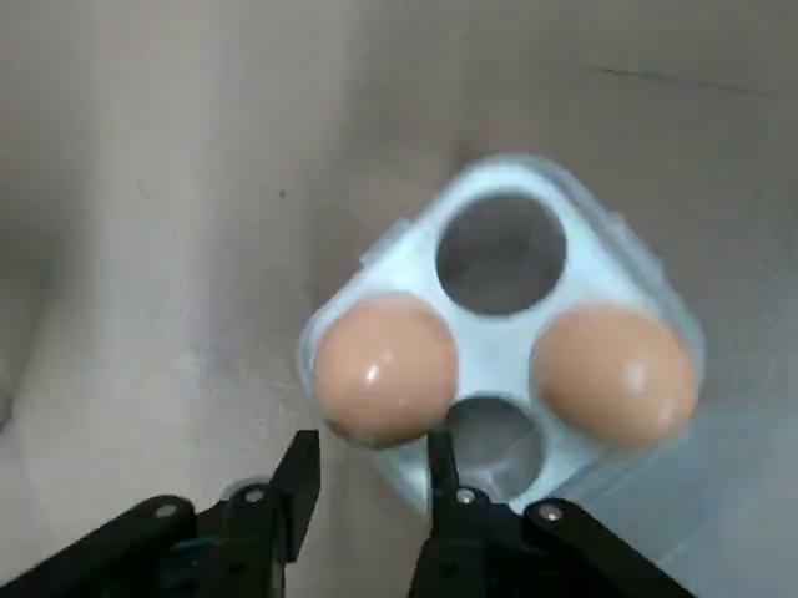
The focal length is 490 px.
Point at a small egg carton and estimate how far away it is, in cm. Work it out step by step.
Location: (514, 248)
Edges: (394, 224), (599, 461)
Span in the image = √((599 − 394)² + (461 − 224)²) = 313 px
True span ≈ 10.2 cm
Depth = focal length × true span ÷ span in the image = 490 × 10.2 ÷ 313 = 16.0 cm
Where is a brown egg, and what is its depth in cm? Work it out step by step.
Location: (614, 373)
Edges: (585, 431), (647, 314)
Span in the image = √((647 − 585)² + (431 − 314)²) = 132 px
True span ≈ 3.5 cm
Depth = focal length × true span ÷ span in the image = 490 × 3.5 ÷ 132 = 13.0 cm
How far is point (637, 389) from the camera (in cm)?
12.3
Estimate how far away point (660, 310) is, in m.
0.175
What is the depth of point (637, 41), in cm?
16.2
